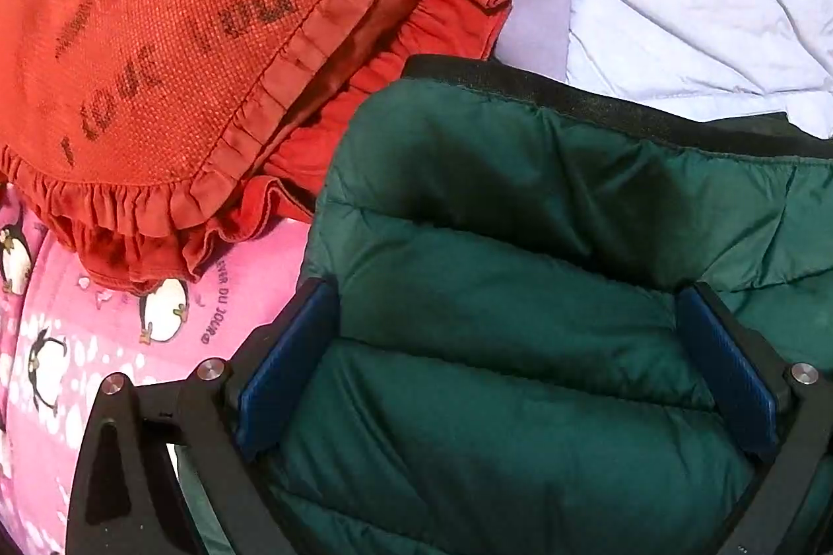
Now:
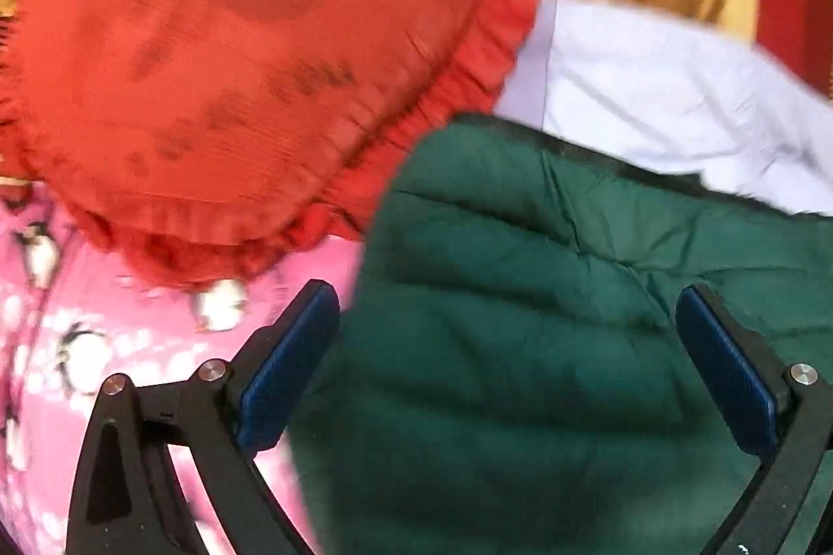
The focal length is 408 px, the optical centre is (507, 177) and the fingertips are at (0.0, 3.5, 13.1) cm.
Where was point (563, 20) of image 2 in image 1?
out of view
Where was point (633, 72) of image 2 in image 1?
out of view
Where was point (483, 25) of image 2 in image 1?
out of view
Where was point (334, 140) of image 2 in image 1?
[272, 91]
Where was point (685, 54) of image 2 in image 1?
out of view
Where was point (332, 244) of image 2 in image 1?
[283, 229]
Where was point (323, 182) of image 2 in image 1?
[266, 148]
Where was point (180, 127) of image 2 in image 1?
[100, 100]
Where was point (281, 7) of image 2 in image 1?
out of view
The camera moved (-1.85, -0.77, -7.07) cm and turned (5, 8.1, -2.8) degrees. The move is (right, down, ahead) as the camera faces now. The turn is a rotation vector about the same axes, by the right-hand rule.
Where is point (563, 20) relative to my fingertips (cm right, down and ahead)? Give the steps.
Match in image 1: out of view, so can't triangulate
Depth by eye ≈ 26.1 cm
Right of the camera ≈ 3.8 cm
Down from the camera ≈ -10.7 cm
From the fingertips = (right, down, depth) - fingertips = (3.8, -10.7, 26.1) - (0.0, 3.5, 13.1) = (3.8, -14.2, 13.0) cm
If I closed now, would that point be between the fingertips? no
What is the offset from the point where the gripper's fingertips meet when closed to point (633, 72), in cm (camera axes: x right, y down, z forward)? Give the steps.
Match in image 1: out of view, so can't triangulate
Depth by eye ≈ 26.3 cm
Right of the camera ≈ 8.6 cm
Down from the camera ≈ -7.2 cm
From the fingertips = (right, down, depth) - fingertips = (8.6, -7.2, 26.3) - (0.0, 3.5, 13.1) = (8.6, -10.7, 13.2) cm
If I closed now, would that point be between the fingertips? no
